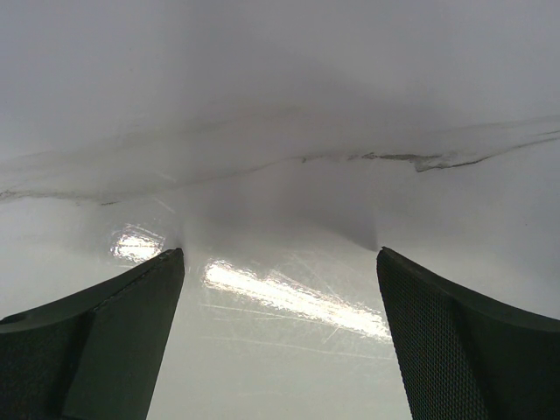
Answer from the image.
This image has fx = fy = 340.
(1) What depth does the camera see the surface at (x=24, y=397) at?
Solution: Roughly 2.5 in
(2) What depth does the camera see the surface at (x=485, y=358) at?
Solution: Roughly 2.7 in
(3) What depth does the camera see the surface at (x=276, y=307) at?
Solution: Roughly 6.4 in
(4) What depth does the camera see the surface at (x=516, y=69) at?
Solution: Roughly 5.3 in
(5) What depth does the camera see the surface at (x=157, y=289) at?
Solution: Roughly 4.8 in
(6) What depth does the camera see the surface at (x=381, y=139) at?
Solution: Roughly 5.5 in
